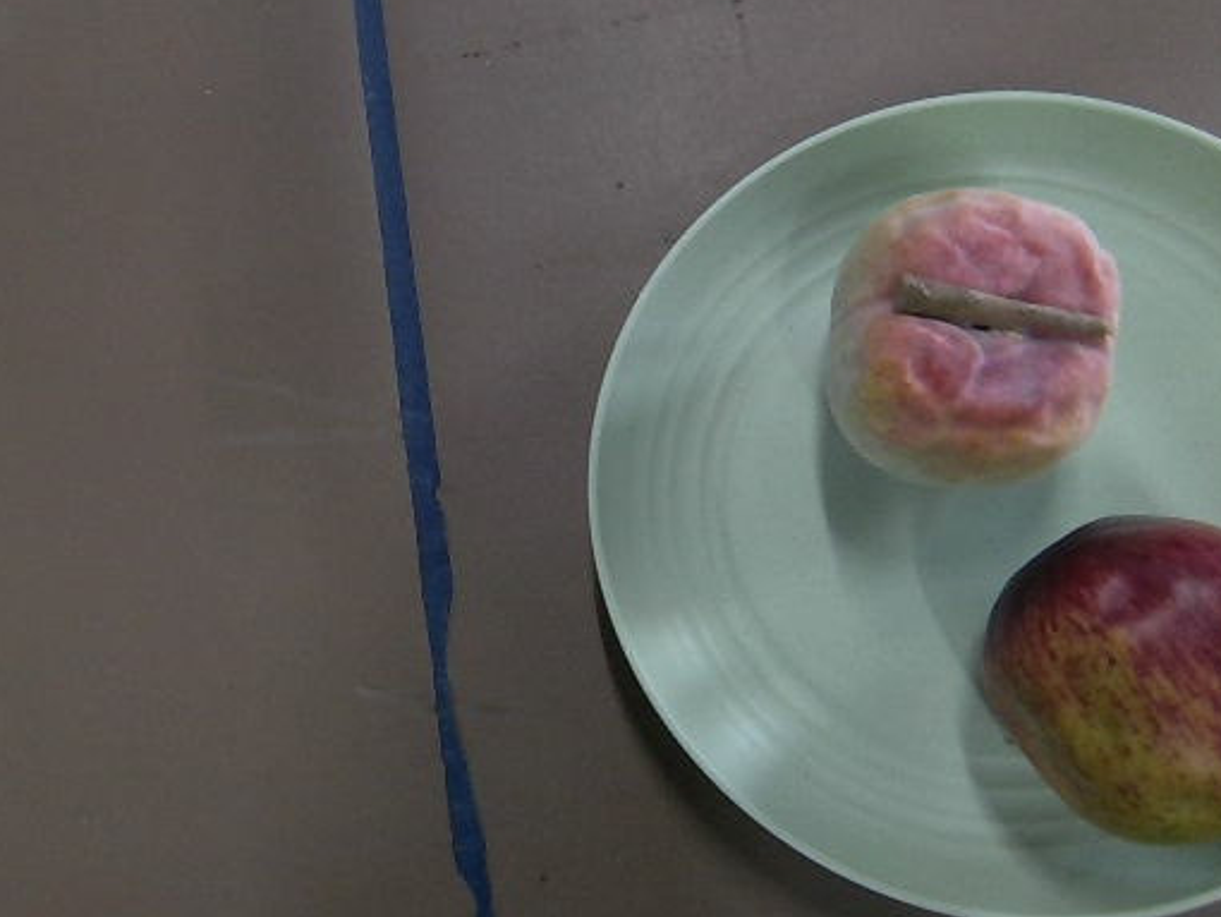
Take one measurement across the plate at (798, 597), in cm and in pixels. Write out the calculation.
Real size ≈ 22.3 cm
Edge pixels: (939, 99), (939, 911)
Size in pixels = 911 - 99 = 812 px
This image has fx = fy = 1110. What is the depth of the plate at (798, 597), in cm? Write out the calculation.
Depth = focal length × real size / size in pixels = 1110 × 22.3 / 812 = 30.5 cm
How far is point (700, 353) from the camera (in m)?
0.332
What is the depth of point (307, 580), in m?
0.356
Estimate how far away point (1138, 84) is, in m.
0.343
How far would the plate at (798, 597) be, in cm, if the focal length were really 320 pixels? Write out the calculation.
Depth = focal length × real size / size in pixels = 320 × 22.3 / 812 = 8.8 cm
